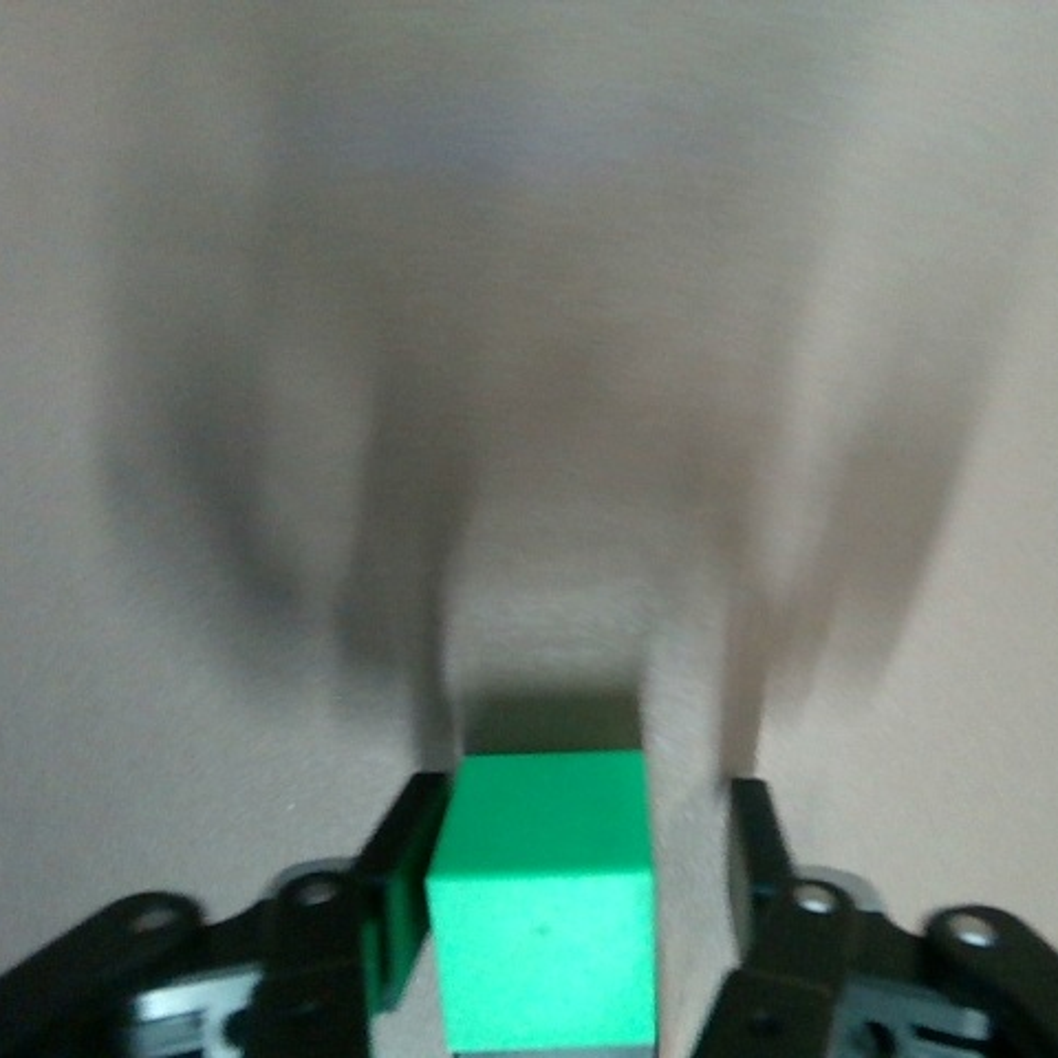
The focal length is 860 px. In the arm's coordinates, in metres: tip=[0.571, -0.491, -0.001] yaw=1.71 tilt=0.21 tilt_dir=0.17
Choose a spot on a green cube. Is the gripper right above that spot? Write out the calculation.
Green cube: pixel (541, 893)
Spot straight below the gripper: (585, 861)
Offset right in the image ≈ -0.004 m
Offset up in the image ≈ 0.023 m (as if seen from straight overhead; perspective puts the point's pixel below the landing spot)
Image right, in the arm's axes = (cos(yaw), sin(yaw)) = (cos(1.71), sin(1.71)) = (-0.139, 0.990)
Image up, in the arm's axes = (-sin(yaw), cos(yaw)) = (-0.990, -0.139)
Move = offset right * image right + offset up * image up = -0.004 * (-0.139, 0.990) + 0.023 * (-0.990, -0.139) = (-0.022, -0.007) m
Target = tip + move = (0.571, -0.491) + (-0.022, -0.007) = (0.549, -0.498) m
Distance to move = sqrt((-0.022)^2 + (-0.007)^2) = 0.023 m
Lined up (within 0.02 m)? 0.023 >= 0.02, so no
